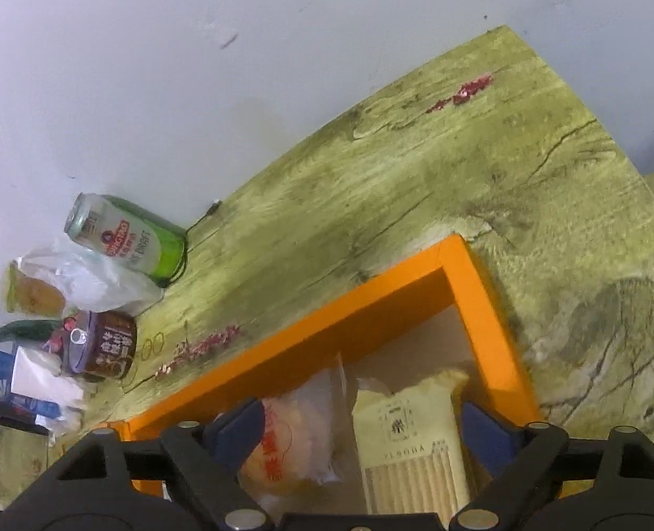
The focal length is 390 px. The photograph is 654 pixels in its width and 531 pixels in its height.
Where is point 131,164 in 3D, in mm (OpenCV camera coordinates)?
(-227, -122, 410)

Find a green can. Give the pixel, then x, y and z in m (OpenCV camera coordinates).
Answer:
(130,240), at (-0.238, -0.036, 0.437)

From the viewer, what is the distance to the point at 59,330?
1.801 ft

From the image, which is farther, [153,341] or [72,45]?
[153,341]

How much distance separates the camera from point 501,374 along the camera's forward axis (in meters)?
0.159

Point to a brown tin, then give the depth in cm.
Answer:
(102,345), 47.0 cm

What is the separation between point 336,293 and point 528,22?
1.084 feet

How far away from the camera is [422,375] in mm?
232

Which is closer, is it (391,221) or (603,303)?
(603,303)

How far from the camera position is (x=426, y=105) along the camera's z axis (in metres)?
0.328

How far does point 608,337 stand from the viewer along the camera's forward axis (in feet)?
0.566

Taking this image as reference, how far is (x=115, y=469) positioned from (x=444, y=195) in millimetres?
268

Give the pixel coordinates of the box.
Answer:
(309,329)

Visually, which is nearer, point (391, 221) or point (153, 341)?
point (391, 221)

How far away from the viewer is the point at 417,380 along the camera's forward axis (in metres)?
0.232

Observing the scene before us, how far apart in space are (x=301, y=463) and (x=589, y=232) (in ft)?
0.744

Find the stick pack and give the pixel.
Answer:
[409,446]

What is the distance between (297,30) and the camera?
0.316 metres

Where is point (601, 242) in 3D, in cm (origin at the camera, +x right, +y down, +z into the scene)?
(16.1, -1.8, 19.3)

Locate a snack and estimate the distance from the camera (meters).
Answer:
[71, 282], 0.428 meters

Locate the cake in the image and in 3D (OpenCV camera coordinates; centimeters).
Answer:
(287, 446), at (-2.6, 11.1, 22.7)

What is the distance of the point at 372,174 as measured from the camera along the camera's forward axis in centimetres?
33.5

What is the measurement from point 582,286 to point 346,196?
8.33 inches
